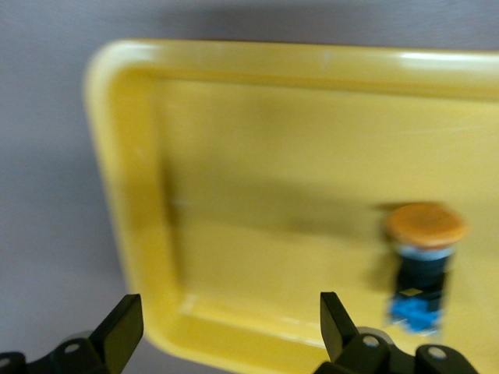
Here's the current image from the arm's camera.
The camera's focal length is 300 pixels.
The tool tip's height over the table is 68 millimetres.
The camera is 178 millimetres above the table.
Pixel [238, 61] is 22 millimetres above the table.
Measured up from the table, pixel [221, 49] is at 22 millimetres.
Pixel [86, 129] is 0 millimetres above the table.
